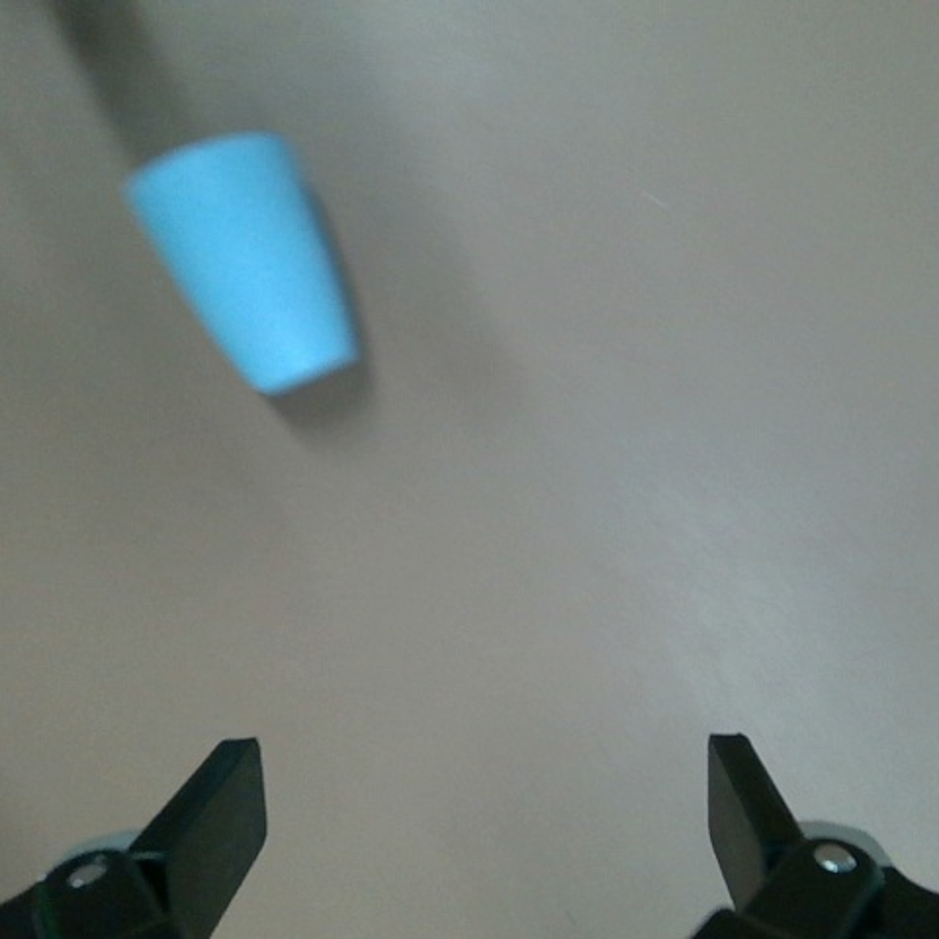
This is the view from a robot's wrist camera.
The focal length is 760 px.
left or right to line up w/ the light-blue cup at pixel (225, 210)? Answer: left
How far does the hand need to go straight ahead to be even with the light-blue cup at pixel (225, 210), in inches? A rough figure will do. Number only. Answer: 7
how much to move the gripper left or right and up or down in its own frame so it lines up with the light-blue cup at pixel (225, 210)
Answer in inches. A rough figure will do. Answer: left: 5, up: 6
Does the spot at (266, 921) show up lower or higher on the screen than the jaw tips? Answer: lower
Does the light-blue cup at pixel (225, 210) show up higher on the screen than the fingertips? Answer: yes
